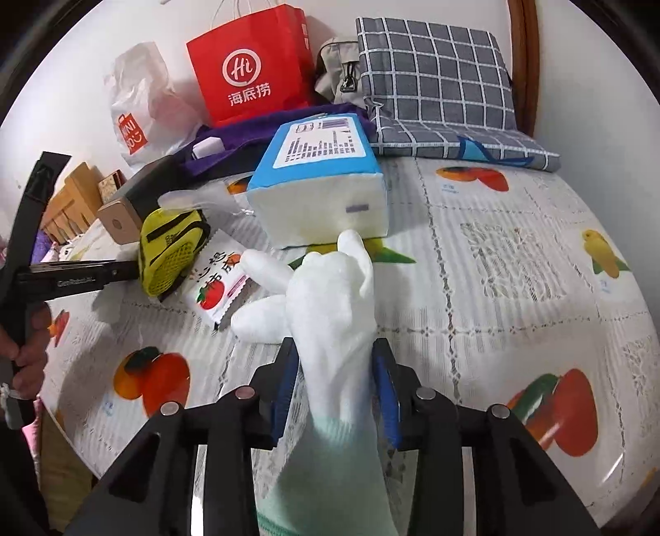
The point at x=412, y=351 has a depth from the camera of 4.8 inches.
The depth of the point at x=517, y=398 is 3.7 inches.
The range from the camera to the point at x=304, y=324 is 4.2 inches.
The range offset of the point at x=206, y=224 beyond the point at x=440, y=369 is 3.1 inches.
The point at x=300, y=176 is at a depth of 5.8 inches.
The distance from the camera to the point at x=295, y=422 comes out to 4.2 inches.
